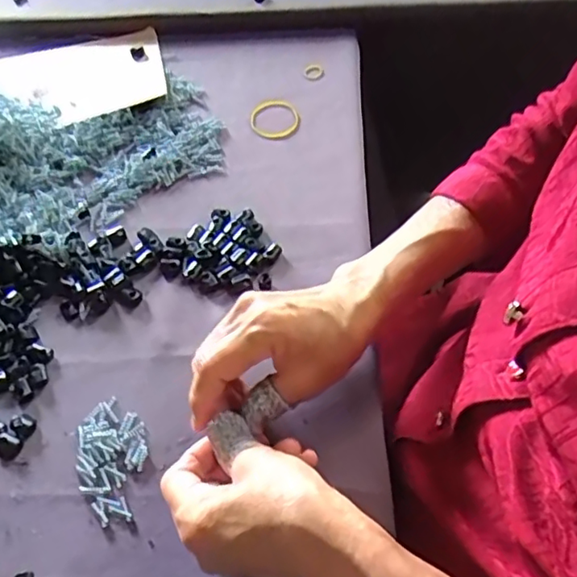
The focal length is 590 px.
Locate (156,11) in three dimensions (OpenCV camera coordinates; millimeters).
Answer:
(-148, -310, 663)

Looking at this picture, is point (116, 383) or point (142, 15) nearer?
point (116, 383)

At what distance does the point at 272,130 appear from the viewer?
54.3 cm

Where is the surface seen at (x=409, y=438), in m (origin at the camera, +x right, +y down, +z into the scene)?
(0.075, 0.093, 0.364)

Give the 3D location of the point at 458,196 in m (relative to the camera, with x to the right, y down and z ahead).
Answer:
(0.112, -0.061, 0.389)

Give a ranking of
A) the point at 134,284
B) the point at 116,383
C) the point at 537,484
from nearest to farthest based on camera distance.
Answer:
the point at 537,484
the point at 116,383
the point at 134,284

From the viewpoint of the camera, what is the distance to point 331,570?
26.4cm

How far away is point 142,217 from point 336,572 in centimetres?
32.1

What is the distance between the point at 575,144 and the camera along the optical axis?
311 millimetres

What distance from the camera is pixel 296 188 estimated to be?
497 millimetres

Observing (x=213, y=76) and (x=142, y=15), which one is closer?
(x=213, y=76)

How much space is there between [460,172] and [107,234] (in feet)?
0.901

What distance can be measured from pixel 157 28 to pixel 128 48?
50 millimetres

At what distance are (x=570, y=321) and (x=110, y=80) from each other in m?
0.523

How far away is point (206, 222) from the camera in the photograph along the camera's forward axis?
476 millimetres

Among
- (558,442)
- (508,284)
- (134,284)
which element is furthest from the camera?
(134,284)

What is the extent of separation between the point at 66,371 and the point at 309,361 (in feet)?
0.591

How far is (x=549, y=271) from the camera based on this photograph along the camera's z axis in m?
0.256

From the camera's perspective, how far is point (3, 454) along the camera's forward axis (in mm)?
374

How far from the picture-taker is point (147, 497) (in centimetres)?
35.3

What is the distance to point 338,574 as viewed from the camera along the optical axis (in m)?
0.262

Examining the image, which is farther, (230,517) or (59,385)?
(59,385)

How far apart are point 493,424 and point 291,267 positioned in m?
0.200
